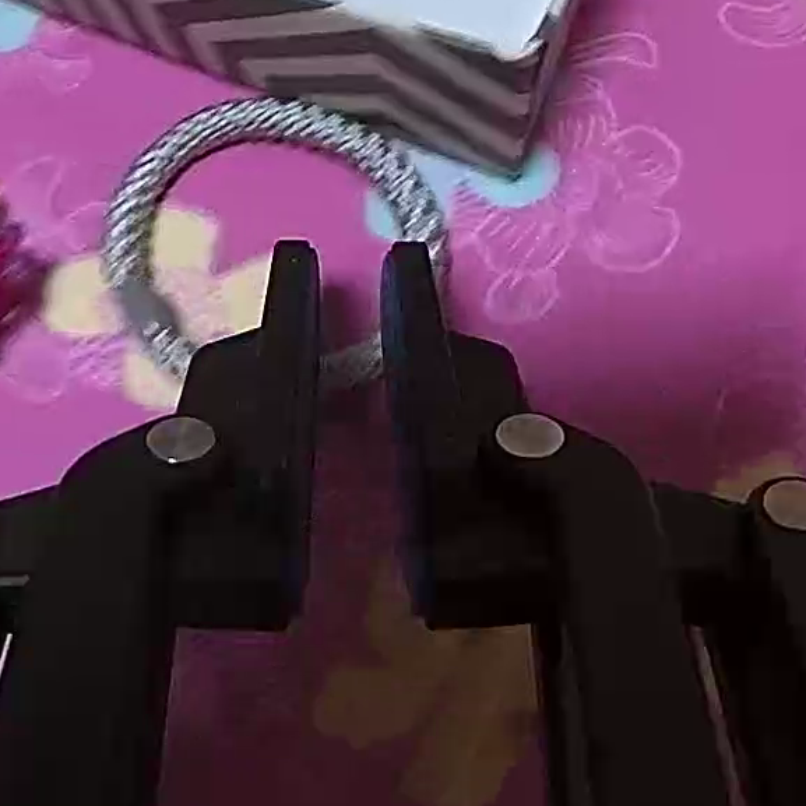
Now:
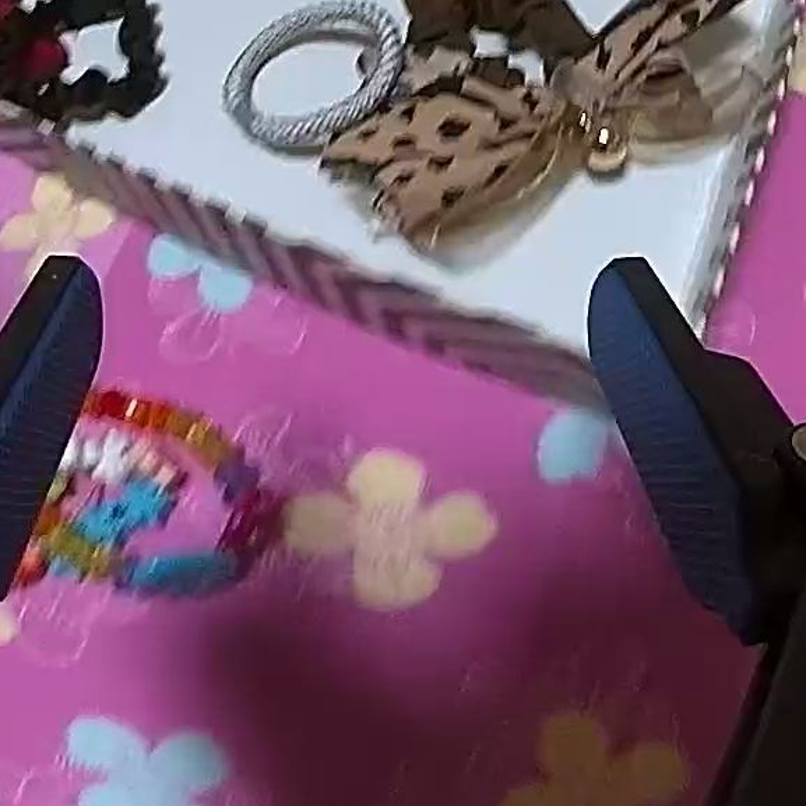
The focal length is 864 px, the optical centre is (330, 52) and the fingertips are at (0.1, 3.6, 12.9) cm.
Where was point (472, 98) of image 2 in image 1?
out of view
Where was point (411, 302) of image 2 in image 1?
out of view
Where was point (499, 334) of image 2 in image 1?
[289, 18]
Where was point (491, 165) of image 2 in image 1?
out of view
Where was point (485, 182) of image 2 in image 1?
out of view
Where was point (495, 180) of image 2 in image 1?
out of view
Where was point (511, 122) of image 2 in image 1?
out of view
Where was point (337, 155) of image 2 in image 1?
out of view
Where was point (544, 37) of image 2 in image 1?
out of view
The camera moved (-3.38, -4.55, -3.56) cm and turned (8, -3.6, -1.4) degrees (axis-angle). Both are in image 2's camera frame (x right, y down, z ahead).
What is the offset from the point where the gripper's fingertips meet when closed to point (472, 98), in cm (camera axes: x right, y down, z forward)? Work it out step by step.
Same point in image 1: out of view, so can't triangulate
Depth: about 22.7 cm
Right of the camera = (x - centre x) * depth / focal length = (472 - 330) * 22.7 / 864 = 3.7 cm
Down from the camera = (y - centre y) * depth / focal length = (98 - 52) * 22.7 / 864 = 1.2 cm
From the fingertips = (right, down, depth) - fingertips = (3.7, 1.2, 22.7) - (0.1, 3.6, 12.9) = (3.6, -2.4, 9.8) cm
Would the fingertips close on that exact spot? no
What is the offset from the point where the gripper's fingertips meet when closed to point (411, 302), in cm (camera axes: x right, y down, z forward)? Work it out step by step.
Same point in image 1: out of view, so can't triangulate
Depth: about 18.4 cm
Right of the camera: about 1.8 cm
Down from the camera: about 5.5 cm
From the fingertips = (right, down, depth) - fingertips = (1.8, 5.5, 18.4) - (0.1, 3.6, 12.9) = (1.7, 1.9, 5.5) cm
Would the fingertips close on that exact spot? no
